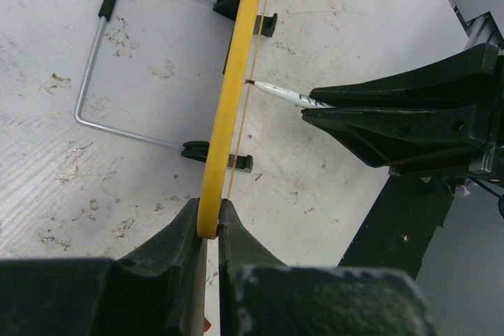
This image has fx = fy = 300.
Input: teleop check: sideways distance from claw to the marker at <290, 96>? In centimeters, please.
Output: right 6.1 cm
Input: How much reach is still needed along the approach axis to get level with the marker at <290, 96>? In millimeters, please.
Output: 128 mm
